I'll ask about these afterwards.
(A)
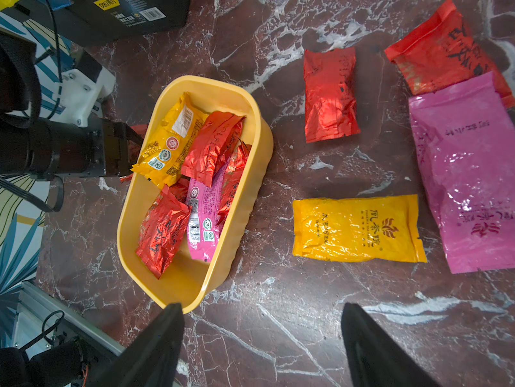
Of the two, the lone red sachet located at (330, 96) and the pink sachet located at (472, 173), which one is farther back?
the lone red sachet
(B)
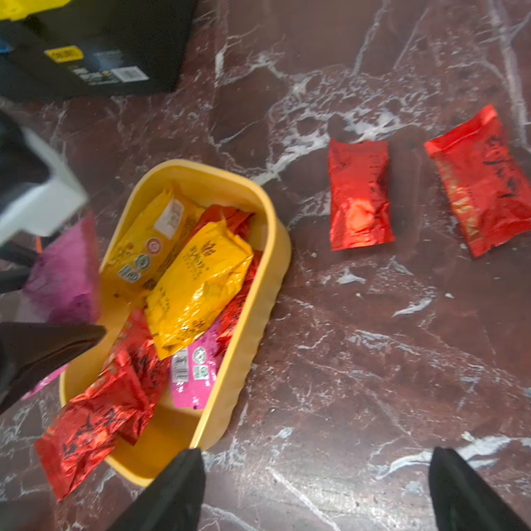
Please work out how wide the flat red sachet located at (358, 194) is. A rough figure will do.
0.05 m
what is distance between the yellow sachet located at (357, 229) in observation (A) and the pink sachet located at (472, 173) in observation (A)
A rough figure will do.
0.09 m
